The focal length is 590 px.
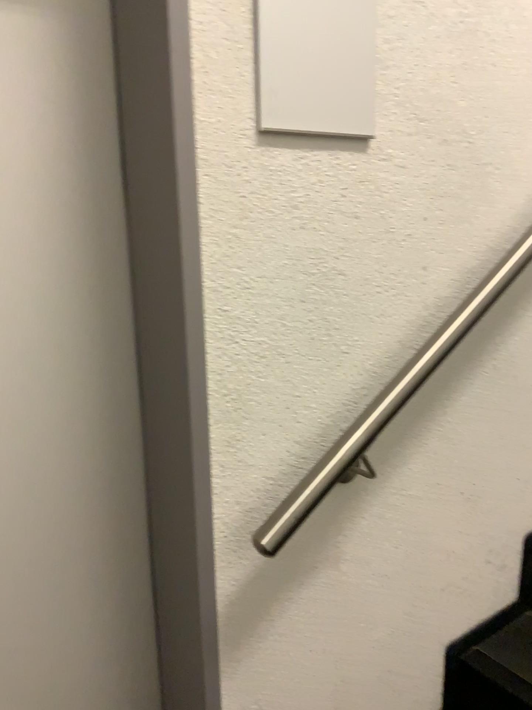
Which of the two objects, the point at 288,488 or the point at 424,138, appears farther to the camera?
the point at 424,138

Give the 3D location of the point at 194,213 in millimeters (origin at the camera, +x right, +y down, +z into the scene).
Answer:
(-88, -166, 737)

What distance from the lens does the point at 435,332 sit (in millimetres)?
1051

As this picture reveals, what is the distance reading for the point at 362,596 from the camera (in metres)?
1.11

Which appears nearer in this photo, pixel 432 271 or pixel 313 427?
pixel 313 427

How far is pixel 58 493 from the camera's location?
0.86m

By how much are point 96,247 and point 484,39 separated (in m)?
0.75

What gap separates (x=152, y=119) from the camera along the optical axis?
767 mm

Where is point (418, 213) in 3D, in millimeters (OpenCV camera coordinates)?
(259, -225, 1000)

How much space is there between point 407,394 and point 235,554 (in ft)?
1.27

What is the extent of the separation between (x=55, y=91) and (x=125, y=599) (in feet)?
2.50

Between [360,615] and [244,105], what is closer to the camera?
[244,105]

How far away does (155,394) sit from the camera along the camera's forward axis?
0.82 m

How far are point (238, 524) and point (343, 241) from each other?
46 centimetres

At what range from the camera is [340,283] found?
94 centimetres

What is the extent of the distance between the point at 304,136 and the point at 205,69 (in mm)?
195

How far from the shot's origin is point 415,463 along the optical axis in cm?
112

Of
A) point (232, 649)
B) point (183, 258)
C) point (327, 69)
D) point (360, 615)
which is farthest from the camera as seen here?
point (360, 615)

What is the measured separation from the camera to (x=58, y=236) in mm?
796

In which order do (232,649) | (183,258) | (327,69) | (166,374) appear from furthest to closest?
1. (232,649)
2. (327,69)
3. (166,374)
4. (183,258)

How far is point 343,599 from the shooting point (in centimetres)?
108

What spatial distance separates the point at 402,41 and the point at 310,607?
0.94 metres

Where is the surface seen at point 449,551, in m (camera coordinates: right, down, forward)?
(0.38, 0.43, 1.24)
